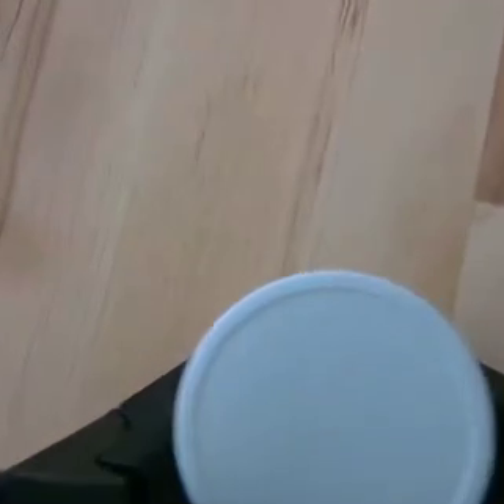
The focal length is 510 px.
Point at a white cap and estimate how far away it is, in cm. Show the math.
Location: (336, 418)
Edges: (175, 418), (492, 418)
Size in the image = 492 - 175 = 317 px
True size ≈ 4.2 cm
Distance = focal length · true size / size in the image = 510 · 4.2 / 317 = 6.8 cm
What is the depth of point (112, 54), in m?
0.144
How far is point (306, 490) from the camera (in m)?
0.065
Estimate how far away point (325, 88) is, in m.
0.137
